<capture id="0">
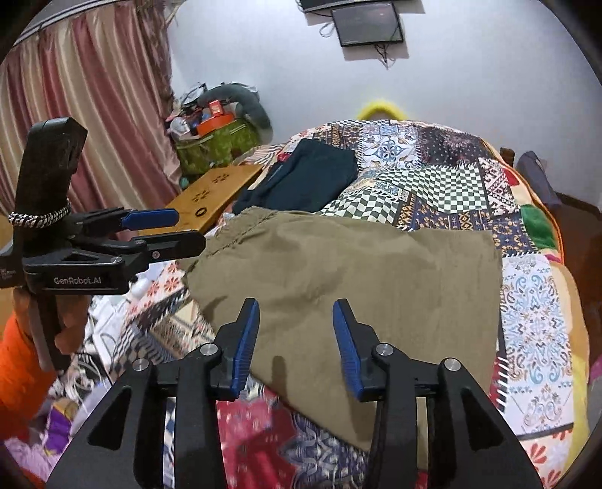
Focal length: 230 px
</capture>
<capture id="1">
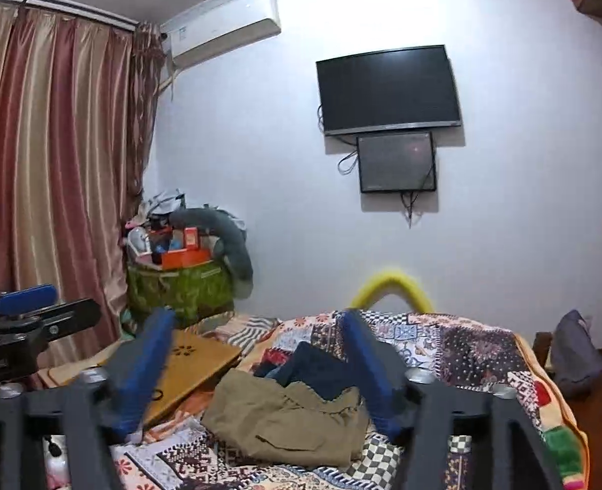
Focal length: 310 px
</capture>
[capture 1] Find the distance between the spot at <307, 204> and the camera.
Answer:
~176.5 centimeters
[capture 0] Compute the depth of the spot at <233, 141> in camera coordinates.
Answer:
~156.6 centimeters
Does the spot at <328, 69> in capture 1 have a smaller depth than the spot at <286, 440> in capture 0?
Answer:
no
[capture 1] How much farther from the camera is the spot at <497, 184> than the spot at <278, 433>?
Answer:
~87.9 centimeters
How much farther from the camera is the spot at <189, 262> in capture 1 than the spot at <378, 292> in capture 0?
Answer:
144.3 centimeters
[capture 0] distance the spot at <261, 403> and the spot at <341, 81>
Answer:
~169.0 centimeters
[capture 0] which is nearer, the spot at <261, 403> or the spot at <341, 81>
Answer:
the spot at <261, 403>
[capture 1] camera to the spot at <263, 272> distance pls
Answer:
~194.5 centimeters
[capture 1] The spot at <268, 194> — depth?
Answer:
~184.9 centimeters
